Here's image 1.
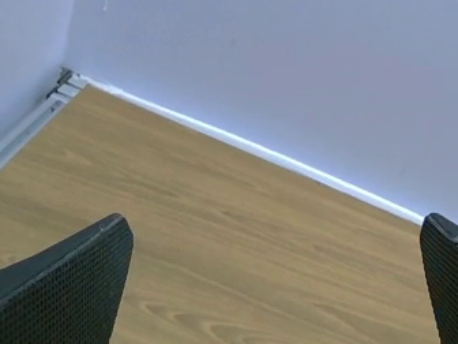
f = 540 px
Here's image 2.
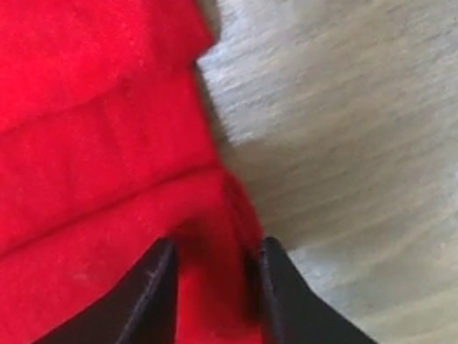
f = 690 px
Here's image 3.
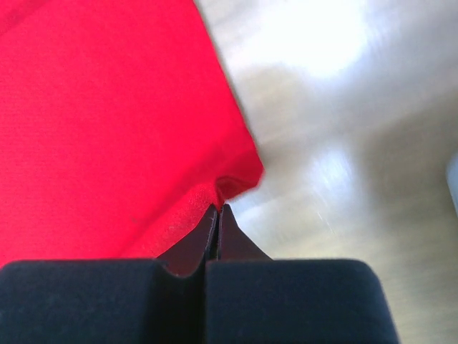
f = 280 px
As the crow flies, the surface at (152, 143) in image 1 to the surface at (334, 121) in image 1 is 25.4 cm.
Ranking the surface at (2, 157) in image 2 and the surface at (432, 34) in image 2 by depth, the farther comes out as the surface at (2, 157) in image 2.
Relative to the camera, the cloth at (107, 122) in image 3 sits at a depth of 19.9 cm.
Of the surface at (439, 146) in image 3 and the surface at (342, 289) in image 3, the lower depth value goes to the surface at (342, 289) in image 3.
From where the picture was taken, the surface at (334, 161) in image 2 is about 15.1 cm away.
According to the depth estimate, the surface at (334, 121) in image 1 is 74.7 cm from the camera.
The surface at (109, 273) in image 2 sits 16.8 cm from the camera.
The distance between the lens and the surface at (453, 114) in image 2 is 14.2 cm.
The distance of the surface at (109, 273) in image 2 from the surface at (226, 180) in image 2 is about 3.9 cm.
